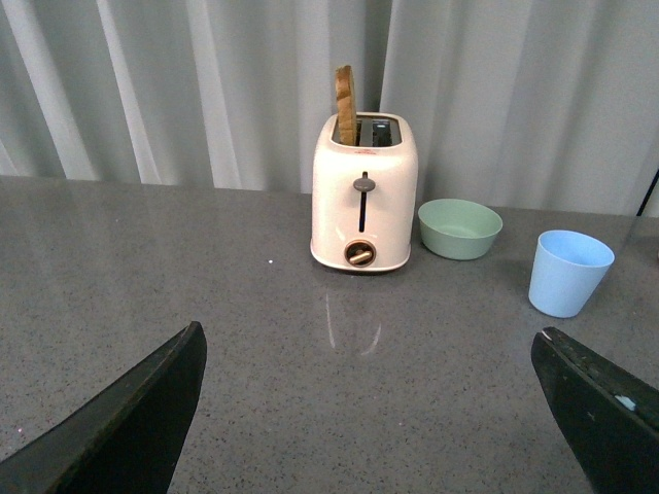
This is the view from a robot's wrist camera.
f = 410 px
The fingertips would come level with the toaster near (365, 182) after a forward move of 0.356 metres.
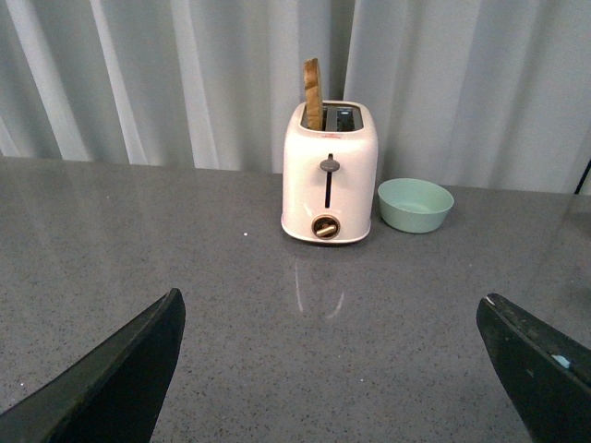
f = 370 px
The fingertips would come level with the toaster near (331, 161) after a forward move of 0.352 metres.
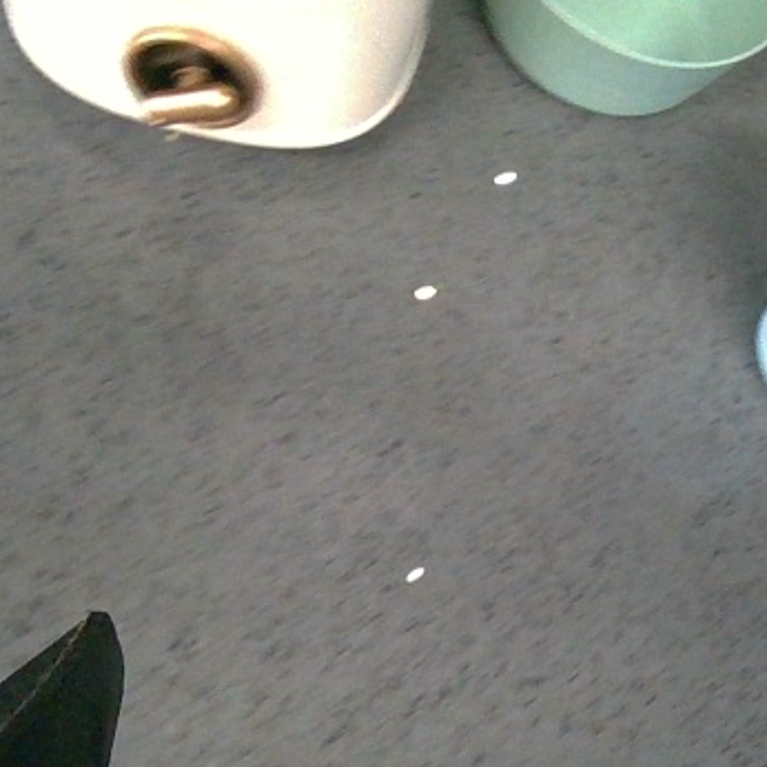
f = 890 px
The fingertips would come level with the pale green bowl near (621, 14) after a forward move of 0.327 metres.
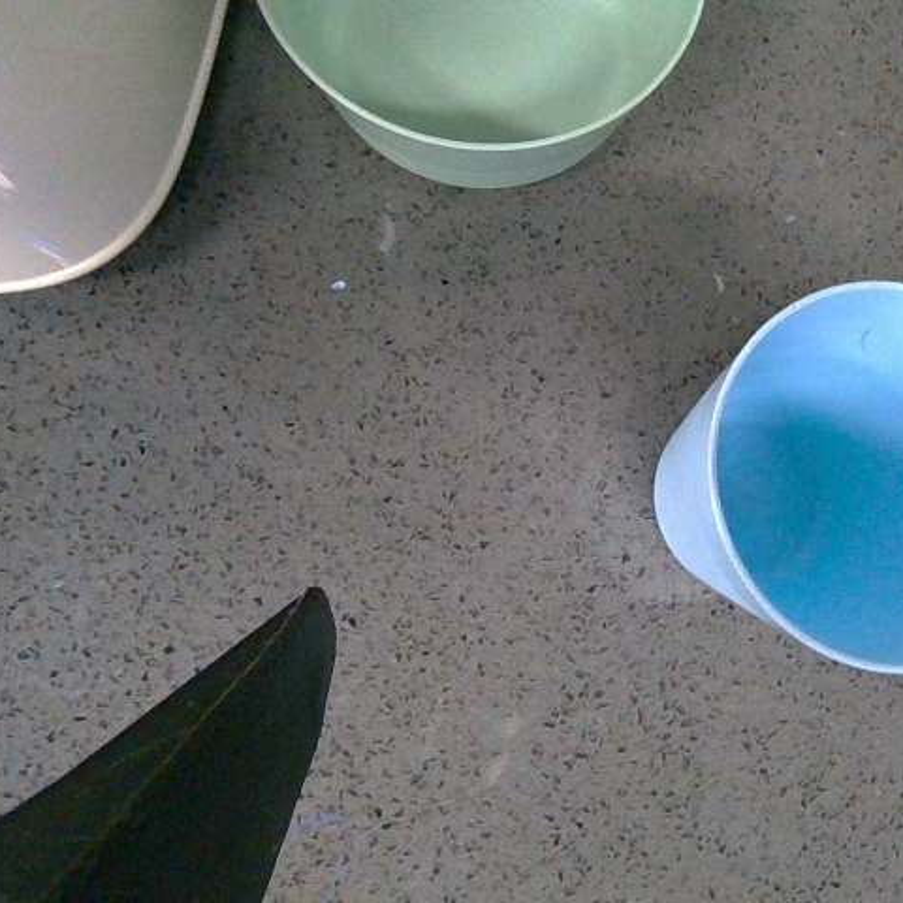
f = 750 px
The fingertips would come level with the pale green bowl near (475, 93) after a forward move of 0.179 metres.
